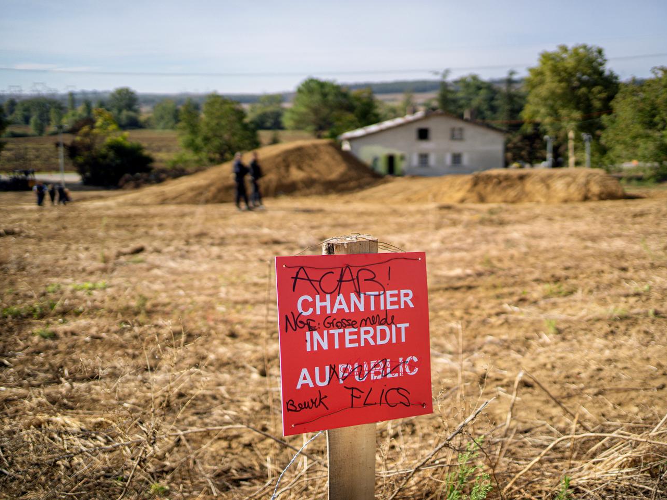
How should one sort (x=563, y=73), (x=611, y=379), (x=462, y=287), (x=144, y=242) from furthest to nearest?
1. (x=563, y=73)
2. (x=144, y=242)
3. (x=462, y=287)
4. (x=611, y=379)

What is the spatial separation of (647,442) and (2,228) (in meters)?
11.7

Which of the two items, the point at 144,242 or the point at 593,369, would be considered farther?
the point at 144,242

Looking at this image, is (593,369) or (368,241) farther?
(593,369)

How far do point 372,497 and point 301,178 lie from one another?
83.0ft

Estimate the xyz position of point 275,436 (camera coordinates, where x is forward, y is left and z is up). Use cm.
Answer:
(389, 43, -138)

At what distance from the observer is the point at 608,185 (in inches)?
764

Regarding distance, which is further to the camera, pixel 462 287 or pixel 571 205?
pixel 571 205

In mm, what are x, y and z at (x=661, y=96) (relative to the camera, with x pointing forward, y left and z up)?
(20857, -13273, 6219)

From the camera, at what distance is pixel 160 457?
343 cm

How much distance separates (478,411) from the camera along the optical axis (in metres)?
2.61

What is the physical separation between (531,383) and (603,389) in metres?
0.58

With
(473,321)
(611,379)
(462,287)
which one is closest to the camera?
(611,379)

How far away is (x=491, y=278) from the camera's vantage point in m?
8.27

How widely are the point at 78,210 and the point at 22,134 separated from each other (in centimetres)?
422

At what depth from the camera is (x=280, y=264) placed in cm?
218

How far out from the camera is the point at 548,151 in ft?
170

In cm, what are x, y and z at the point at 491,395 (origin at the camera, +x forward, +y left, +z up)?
(444, -135, -124)

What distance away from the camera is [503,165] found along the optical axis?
44.8m

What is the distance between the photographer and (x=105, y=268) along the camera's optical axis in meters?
8.52

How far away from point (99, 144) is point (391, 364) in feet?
131

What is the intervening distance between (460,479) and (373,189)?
2440 centimetres

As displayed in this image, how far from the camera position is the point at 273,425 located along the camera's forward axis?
3990 millimetres
